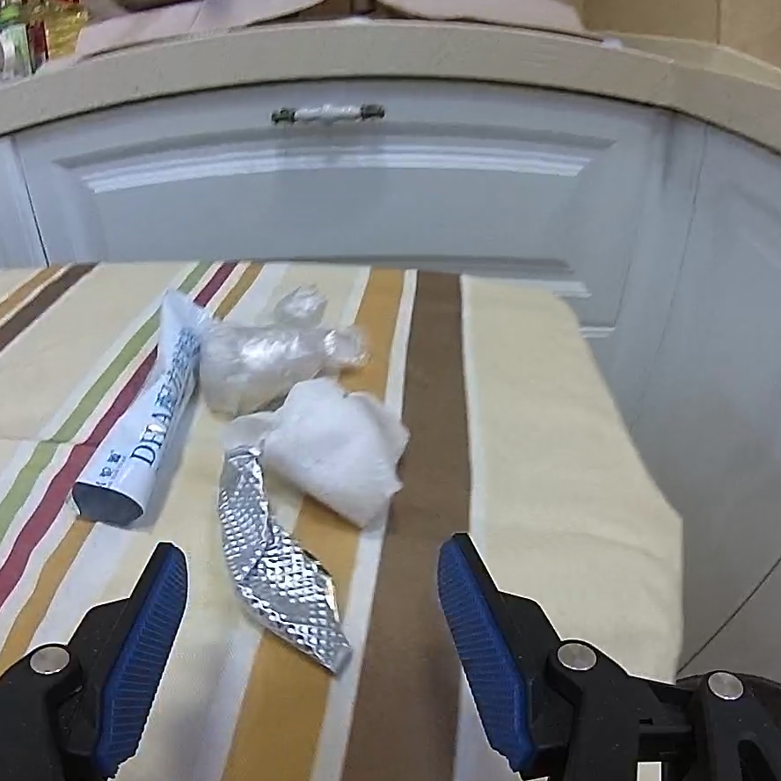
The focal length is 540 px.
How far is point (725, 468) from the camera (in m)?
0.45
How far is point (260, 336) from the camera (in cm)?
22.9
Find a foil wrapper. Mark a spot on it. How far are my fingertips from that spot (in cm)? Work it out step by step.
Where the fingertips would meet: pixel (315, 568), depth ≈ 12.9 cm
Foil wrapper: pixel (281, 583), depth ≈ 15.9 cm
Forward = object depth - fingertip depth = 15.9 - 12.9 = 3.0 cm
Right of the fingertips ≈ -1.0 cm
Down from the fingertips ≈ 1.3 cm
Straight-line distance = √(forward² + right² + down²) = √(3.0² + (-1.0)² + 1.3²) = 3.4 cm
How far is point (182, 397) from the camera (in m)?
0.23
